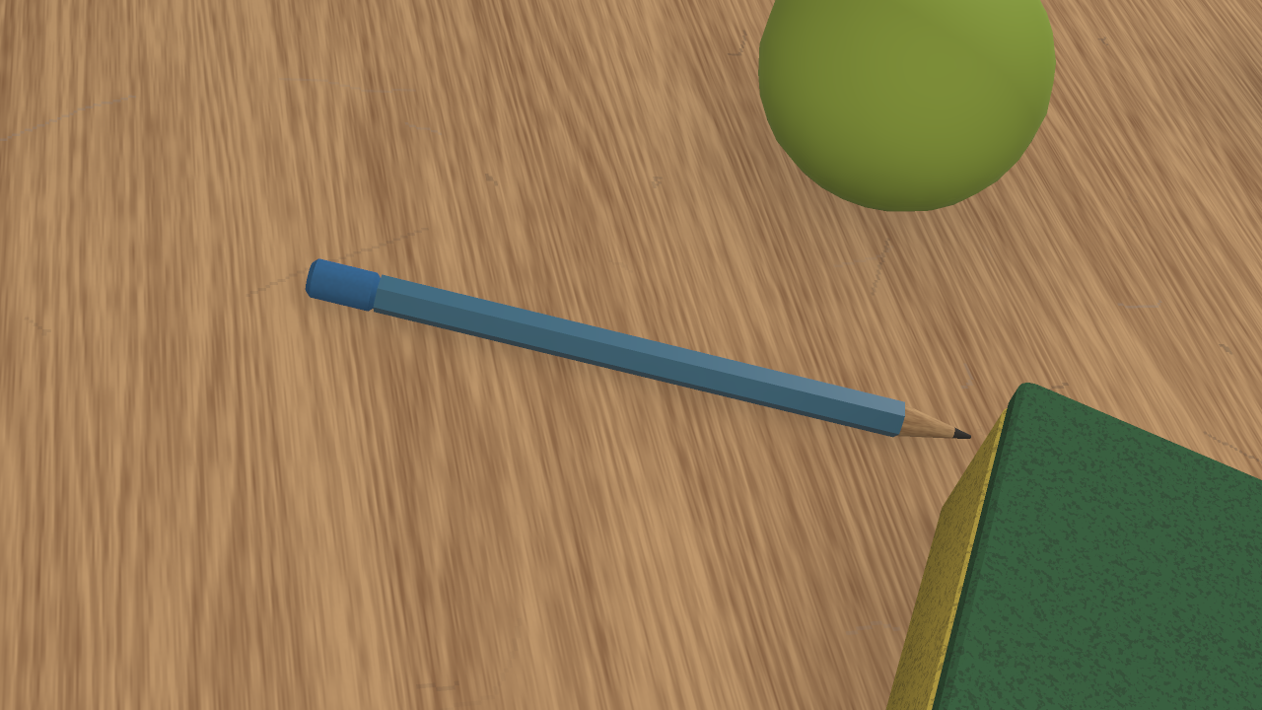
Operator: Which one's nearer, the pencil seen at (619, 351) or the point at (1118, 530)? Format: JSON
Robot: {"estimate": "point at (1118, 530)"}
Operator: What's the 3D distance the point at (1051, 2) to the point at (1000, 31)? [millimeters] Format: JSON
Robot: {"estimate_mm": 134}
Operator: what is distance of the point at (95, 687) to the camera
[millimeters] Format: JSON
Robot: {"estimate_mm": 230}
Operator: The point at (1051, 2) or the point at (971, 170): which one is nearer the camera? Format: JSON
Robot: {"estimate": "point at (971, 170)"}
